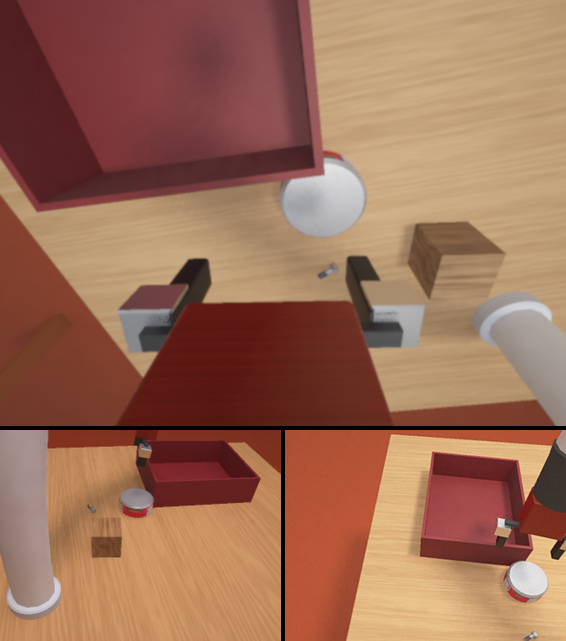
What distance separates the bolt at x=329, y=270 from the camera? Answer in centimeters. Answer: 31.0
Quick one: the spot at pixel x=175, y=196 nearer the lens than the cube at x=453, y=261? Answer: No.
Tell me the distance from the viewpoint to the spot at pixel x=487, y=19. Answer in centimeters. Answer: 19.0
what is distance between the cube at x=453, y=261 and the spot at pixel x=88, y=177
Answer in centimeters. Answer: 36.1
please estimate depth for the bin at x=143, y=76
Answer in centimeters. Answer: 22.2
Quick one: how much further out is the spot at pixel x=109, y=381 than the spot at pixel x=138, y=32? Answer in centimeters. Answer: 188.1
what depth is the can at x=325, y=199 at
Answer in centimeters. Answer: 23.5
